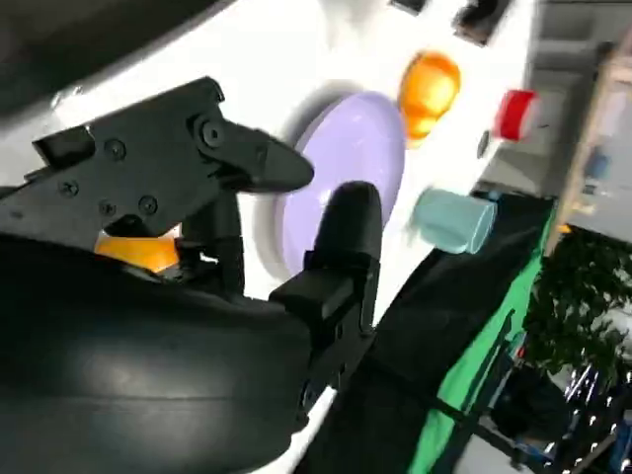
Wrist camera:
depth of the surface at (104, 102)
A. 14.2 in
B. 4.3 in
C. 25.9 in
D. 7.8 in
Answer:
D
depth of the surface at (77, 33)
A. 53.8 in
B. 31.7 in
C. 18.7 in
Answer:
B
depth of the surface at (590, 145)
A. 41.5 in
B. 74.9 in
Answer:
B
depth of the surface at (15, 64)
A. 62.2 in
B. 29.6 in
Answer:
B
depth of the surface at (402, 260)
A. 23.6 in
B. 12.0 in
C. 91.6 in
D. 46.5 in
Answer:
A
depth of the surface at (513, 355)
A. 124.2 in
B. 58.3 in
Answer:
B
